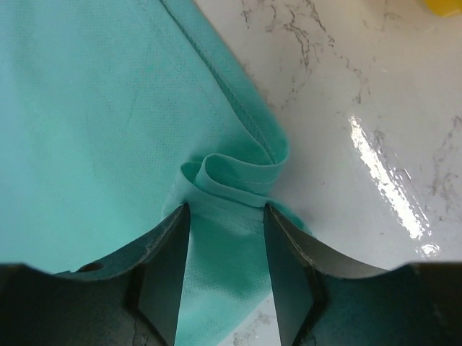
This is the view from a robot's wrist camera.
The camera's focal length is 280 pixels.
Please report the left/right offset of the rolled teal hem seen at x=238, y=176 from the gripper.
right: 0.7 cm
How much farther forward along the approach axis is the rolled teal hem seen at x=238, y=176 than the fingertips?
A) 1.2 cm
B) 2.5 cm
A)
